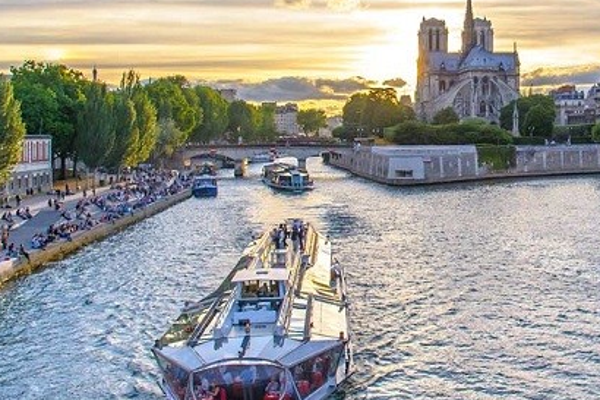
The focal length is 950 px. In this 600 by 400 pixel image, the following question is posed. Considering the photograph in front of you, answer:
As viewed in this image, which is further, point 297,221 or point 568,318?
point 297,221

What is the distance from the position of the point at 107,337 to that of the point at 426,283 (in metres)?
14.4

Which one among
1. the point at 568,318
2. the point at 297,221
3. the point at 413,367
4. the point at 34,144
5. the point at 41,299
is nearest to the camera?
the point at 413,367

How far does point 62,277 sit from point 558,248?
81.5 feet

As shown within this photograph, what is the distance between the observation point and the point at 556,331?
30.2 m

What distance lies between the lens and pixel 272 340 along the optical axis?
22.4 m

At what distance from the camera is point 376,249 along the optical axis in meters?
51.0

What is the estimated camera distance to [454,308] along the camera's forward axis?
3403 centimetres

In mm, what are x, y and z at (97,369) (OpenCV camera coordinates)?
(-5720, 4793, 27106)

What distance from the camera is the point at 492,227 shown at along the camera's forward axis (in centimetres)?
5981

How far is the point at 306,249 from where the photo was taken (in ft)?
125

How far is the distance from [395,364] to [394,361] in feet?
0.98

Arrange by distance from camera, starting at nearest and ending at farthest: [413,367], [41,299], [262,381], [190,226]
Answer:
[262,381] < [413,367] < [41,299] < [190,226]

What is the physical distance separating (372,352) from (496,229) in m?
32.2

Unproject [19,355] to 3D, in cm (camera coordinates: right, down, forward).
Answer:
(-844, 467, 2899)

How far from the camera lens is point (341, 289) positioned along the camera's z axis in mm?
33879

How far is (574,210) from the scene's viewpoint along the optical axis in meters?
70.4

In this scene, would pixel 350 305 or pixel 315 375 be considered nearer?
pixel 315 375

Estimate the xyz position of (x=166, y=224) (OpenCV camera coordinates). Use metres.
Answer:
(-9.37, 1.74, 66.78)

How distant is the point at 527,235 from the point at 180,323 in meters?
33.7

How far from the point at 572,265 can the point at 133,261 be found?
21406mm

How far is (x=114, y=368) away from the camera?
2720cm

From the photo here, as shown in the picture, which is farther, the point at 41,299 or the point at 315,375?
the point at 41,299
